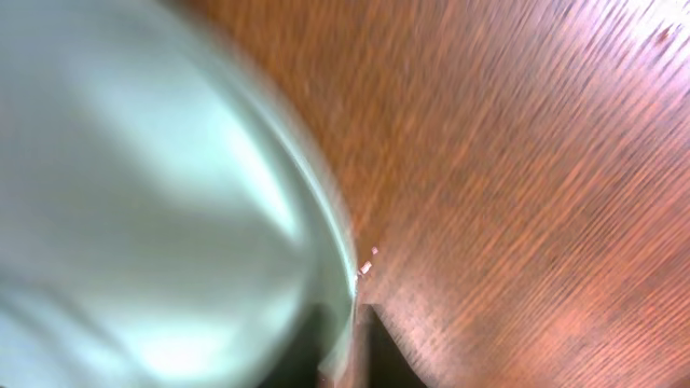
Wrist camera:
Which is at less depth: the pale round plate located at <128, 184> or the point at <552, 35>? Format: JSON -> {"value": "point at <552, 35>"}
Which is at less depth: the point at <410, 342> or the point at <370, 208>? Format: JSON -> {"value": "point at <370, 208>"}
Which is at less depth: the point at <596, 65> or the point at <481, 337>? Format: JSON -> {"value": "point at <596, 65>"}
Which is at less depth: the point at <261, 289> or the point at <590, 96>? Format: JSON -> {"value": "point at <590, 96>"}
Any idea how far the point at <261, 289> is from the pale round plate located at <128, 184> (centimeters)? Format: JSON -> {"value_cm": 5.9}
